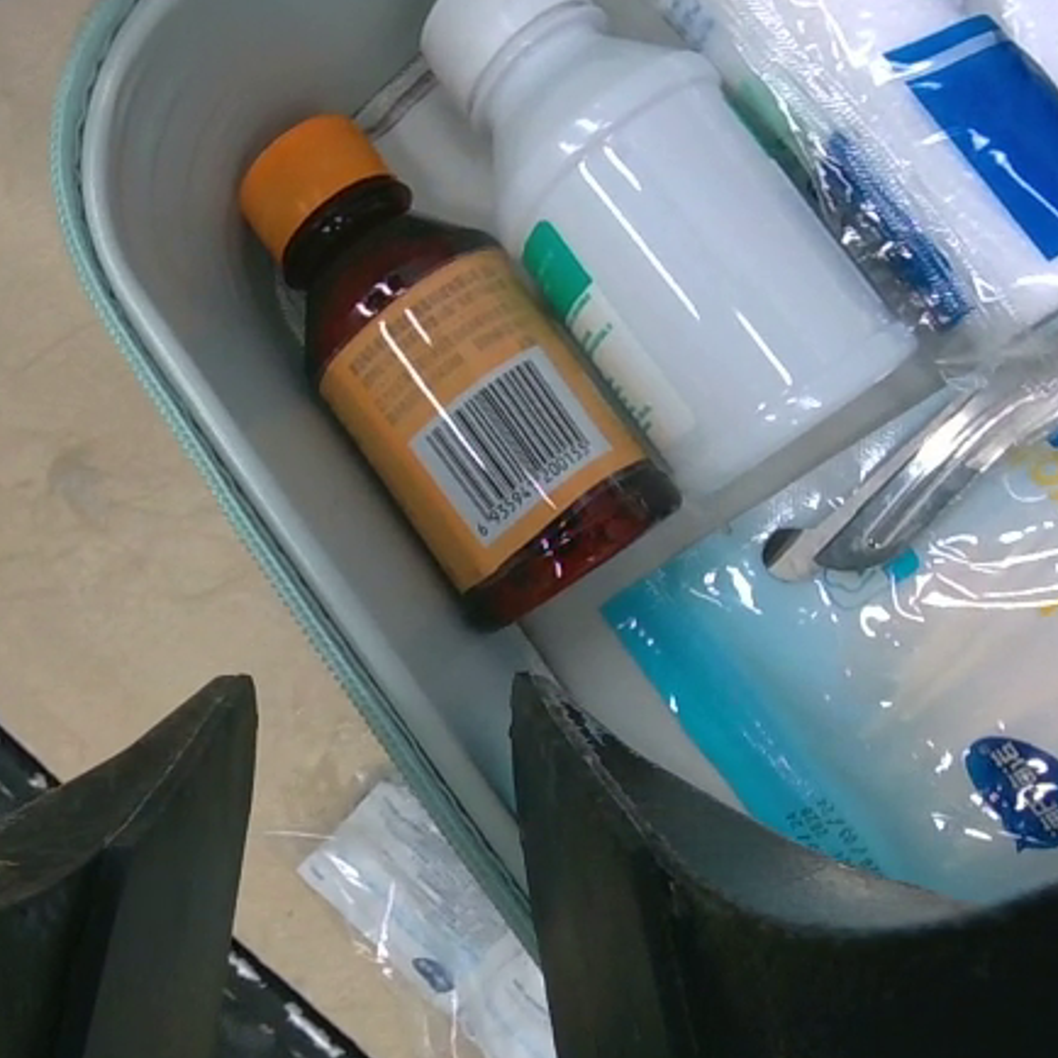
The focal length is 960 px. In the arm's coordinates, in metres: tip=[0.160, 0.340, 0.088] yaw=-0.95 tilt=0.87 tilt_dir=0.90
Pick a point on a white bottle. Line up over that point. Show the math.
White bottle: pixel (669, 240)
Going straight down, the gripper lands at: (378, 698)
Gap right in the image ≈ 0.042 m
Gap up in the image ≈ 0.072 m
Image right, in the arm's axes = (cos(yaw), sin(yaw)) = (cos(-0.95), sin(-0.95)) = (0.582, -0.813)
Image up, in the arm's axes = (-sin(yaw), cos(yaw)) = (0.813, 0.582)
Move = gap right * image right + gap up * image up = 0.042 * (0.582, -0.813) + 0.072 * (0.813, 0.582) = (0.083, 0.008) m
Goal = tip + move = (0.160, 0.340) + (0.083, 0.008) = (0.243, 0.348) m
Length of the move = sqrt(0.083^2 + 0.008^2) = 0.083 m
Lined up before the move (within 0.02 m)? 0.083 >= 0.02, so no
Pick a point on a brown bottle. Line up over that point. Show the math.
Brown bottle: pixel (522, 481)
Going straight down, the gripper lands at: (378, 698)
Gap right in the image ≈ 0.019 m
Gap up in the image ≈ 0.034 m
Image right, in the arm's axes = (cos(yaw), sin(yaw)) = (cos(-0.95), sin(-0.95)) = (0.582, -0.813)
Image up, in the arm's axes = (-sin(yaw), cos(yaw)) = (0.813, 0.582)
Move = gap right * image right + gap up * image up = 0.019 * (0.582, -0.813) + 0.034 * (0.813, 0.582) = (0.039, 0.004) m
Goal = tip + move = (0.160, 0.340) + (0.039, 0.004) = (0.199, 0.344) m
Length of the move = sqrt(0.039^2 + 0.004^2) = 0.039 m
Lined up before the move (within 0.02 m)? 0.039 >= 0.02, so no
